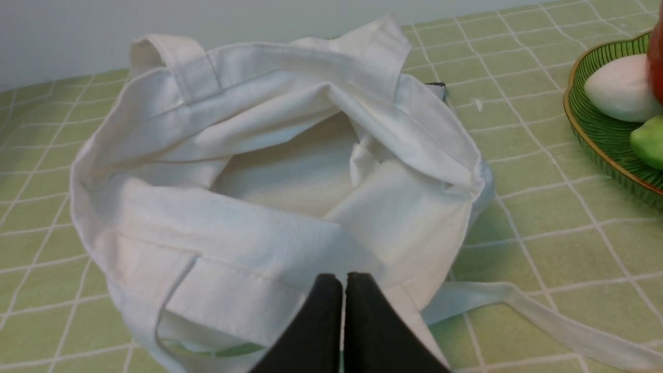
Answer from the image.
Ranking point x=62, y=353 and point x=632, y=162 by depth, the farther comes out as point x=632, y=162.
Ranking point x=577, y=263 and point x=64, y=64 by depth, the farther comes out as point x=64, y=64.
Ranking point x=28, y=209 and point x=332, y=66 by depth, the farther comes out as point x=28, y=209.
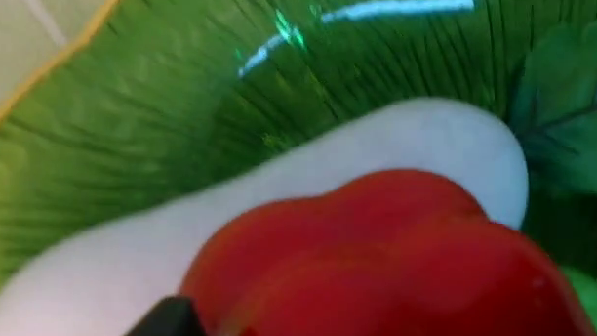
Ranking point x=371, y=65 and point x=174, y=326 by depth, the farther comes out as point x=371, y=65.
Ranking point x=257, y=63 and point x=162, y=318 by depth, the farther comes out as point x=257, y=63.
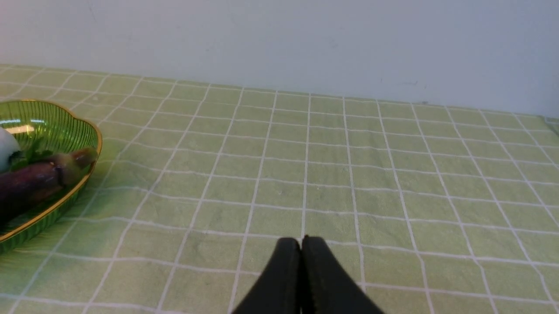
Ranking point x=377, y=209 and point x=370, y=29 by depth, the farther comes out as point x=370, y=29.
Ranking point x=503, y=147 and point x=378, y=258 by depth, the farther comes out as point x=503, y=147.
